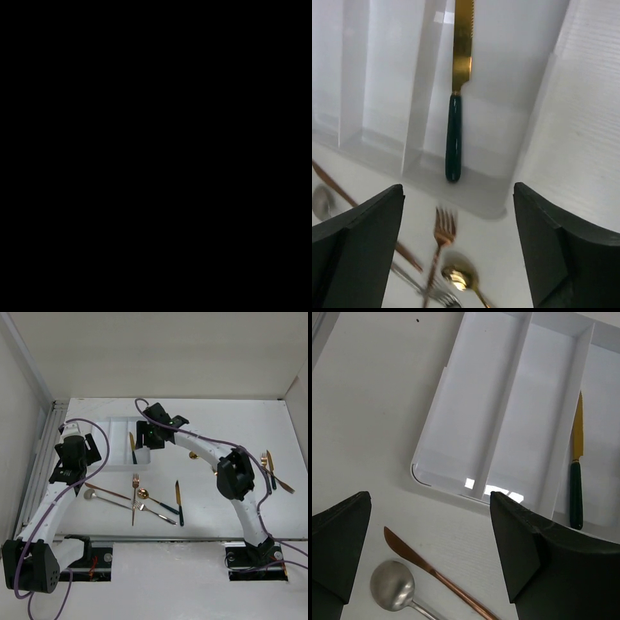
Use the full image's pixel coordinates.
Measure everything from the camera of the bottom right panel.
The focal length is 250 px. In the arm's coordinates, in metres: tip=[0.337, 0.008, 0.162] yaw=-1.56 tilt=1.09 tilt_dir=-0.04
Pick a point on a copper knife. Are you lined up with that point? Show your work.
Copper knife: at (424, 565)
Going straight down, the gripper lands at: (421, 508)
Gap right in the picture ≈ 0.003 m
Gap up in the picture ≈ -0.065 m
Picture right, in the arm's axes = (cos(yaw), sin(yaw)) = (cos(-1.56), sin(-1.56)) = (0.011, -1.000)
Picture up, in the arm's axes = (-sin(yaw), cos(yaw)) = (1.000, 0.011)
Move = gap right × picture right + gap up × picture up = 0.003 × (0.011, -1.000) + (-0.065) × (1.000, 0.011) = (-0.065, -0.004) m
Target = tip + move = (0.337, 0.008) + (-0.065, -0.004) = (0.272, 0.004) m
Distance to move = √((-0.065)² + (-0.004)²) = 0.065 m
Lined up (within 0.02 m)? 0.065 ≥ 0.02, so no
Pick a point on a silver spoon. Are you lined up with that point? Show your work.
Silver spoon: at (392, 588)
Going straight down, the gripper lands at: (421, 508)
Gap right in the picture ≈ -0.032 m
Gap up in the picture ≈ -0.087 m
Picture right, in the arm's axes = (cos(yaw), sin(yaw)) = (cos(-1.56), sin(-1.56)) = (0.011, -1.000)
Picture up, in the arm's axes = (-sin(yaw), cos(yaw)) = (1.000, 0.011)
Move = gap right × picture right + gap up × picture up = -0.032 × (0.011, -1.000) + (-0.087) × (1.000, 0.011) = (-0.087, 0.031) m
Target = tip + move = (0.337, 0.008) + (-0.087, 0.031) = (0.250, 0.039) m
Distance to move = √((-0.087)² + 0.031²) = 0.092 m
Lined up (within 0.02 m)? 0.092 ≥ 0.02, so no
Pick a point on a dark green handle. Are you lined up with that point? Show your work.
Dark green handle: at (577, 480)
Going straight down, the gripper lands at: (421, 508)
Gap right in the picture ≈ 0.189 m
Gap up in the picture ≈ 0.032 m
Picture right, in the arm's axes = (cos(yaw), sin(yaw)) = (cos(-1.56), sin(-1.56)) = (0.011, -1.000)
Picture up, in the arm's axes = (-sin(yaw), cos(yaw)) = (1.000, 0.011)
Move = gap right × picture right + gap up × picture up = 0.189 × (0.011, -1.000) + 0.032 × (1.000, 0.011) = (0.034, -0.189) m
Target = tip + move = (0.337, 0.008) + (0.034, -0.189) = (0.371, -0.181) m
Distance to move = √(0.034² + (-0.189)²) = 0.192 m
Lined up (within 0.02 m)? 0.192 ≥ 0.02, so no
